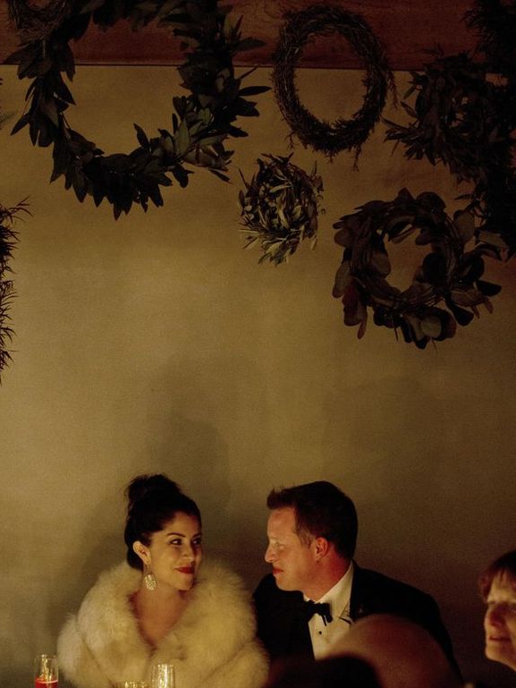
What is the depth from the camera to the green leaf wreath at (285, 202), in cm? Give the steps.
Opposite edges: (278, 155), (278, 265)
Physical span across the view ≈ 33.6 cm
Span in pixels = 265 - 155 = 110 px
Focal length ≈ 940 px
Distance = focal length * physical span / span in pixels = 940 * 33.6 / 110 = 287.1 cm
